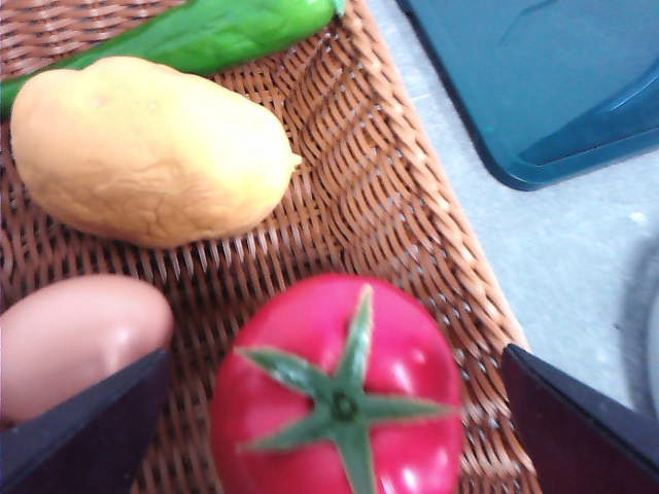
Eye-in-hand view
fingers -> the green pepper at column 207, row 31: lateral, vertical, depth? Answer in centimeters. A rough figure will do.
Left: 5 cm, then up: 9 cm, then forward: 10 cm
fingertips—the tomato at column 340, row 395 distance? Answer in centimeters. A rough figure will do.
~1 cm
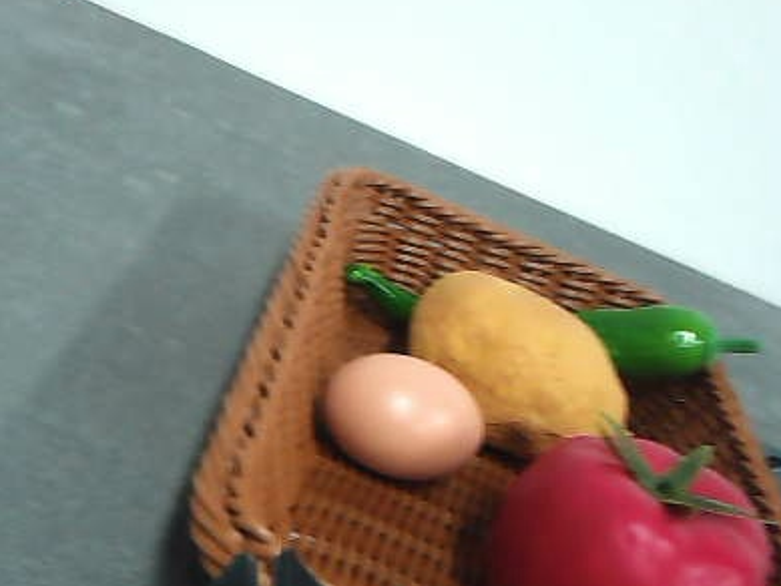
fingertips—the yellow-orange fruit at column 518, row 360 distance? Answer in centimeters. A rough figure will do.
~24 cm
